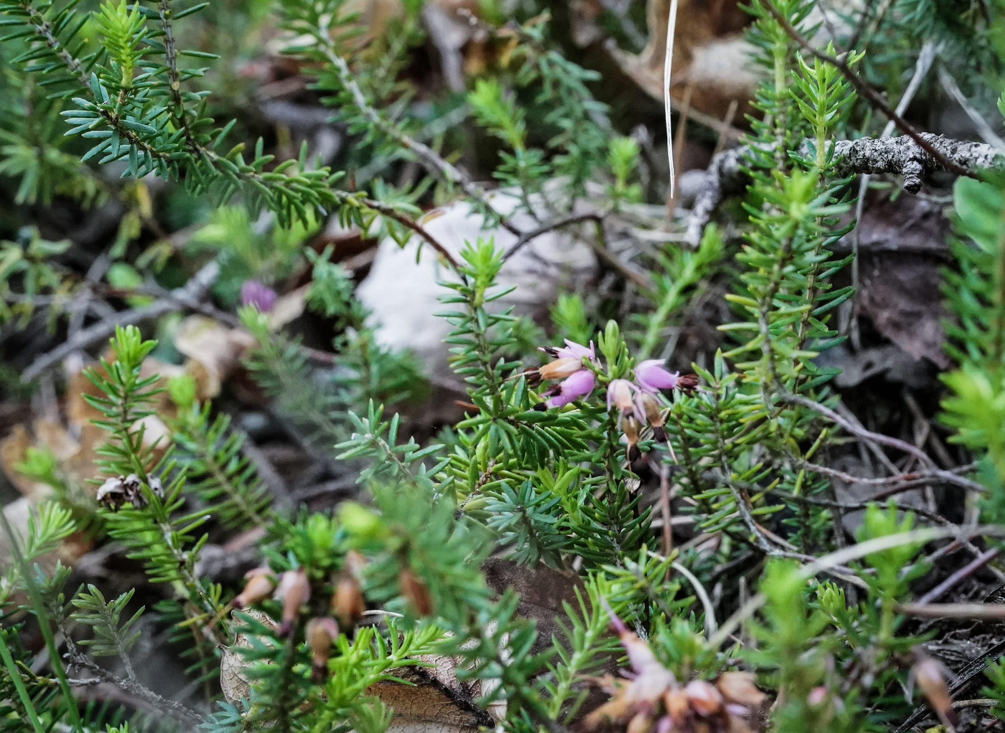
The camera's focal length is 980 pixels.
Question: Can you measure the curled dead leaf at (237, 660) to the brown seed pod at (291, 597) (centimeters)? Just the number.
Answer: 3.6

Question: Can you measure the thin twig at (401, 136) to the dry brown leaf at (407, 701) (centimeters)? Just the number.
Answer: 9.6

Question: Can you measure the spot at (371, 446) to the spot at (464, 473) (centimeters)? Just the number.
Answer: 1.4

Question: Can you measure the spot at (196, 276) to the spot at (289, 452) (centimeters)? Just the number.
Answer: 5.2

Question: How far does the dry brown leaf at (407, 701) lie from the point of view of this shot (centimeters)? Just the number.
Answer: 12.3

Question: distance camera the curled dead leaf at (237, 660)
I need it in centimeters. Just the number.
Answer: 12.5

